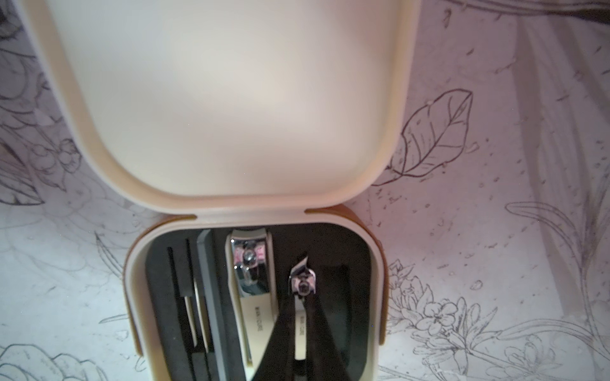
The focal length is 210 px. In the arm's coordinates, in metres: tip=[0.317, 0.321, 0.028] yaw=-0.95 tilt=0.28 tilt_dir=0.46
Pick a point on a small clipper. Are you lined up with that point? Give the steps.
Small clipper: pixel (302, 280)
Going straight down, the gripper lands at: (300, 284)
Gap right in the picture ≈ 0.000 m
Gap up in the picture ≈ 0.011 m
Picture right, in the arm's axes = (cos(yaw), sin(yaw)) = (cos(-0.95), sin(-0.95)) = (0.582, -0.813)
Picture up, in the arm's axes = (-sin(yaw), cos(yaw)) = (0.813, 0.582)
Move = gap right × picture right + gap up × picture up = 0.000 × (0.582, -0.813) + 0.011 × (0.813, 0.582) = (0.009, 0.006) m
Goal = tip + move = (0.317, 0.321) + (0.009, 0.006) = (0.326, 0.327) m
Distance to move = √(0.009² + 0.006²) = 0.011 m
Lined up (within 0.02 m)? 0.011 < 0.02, so yes
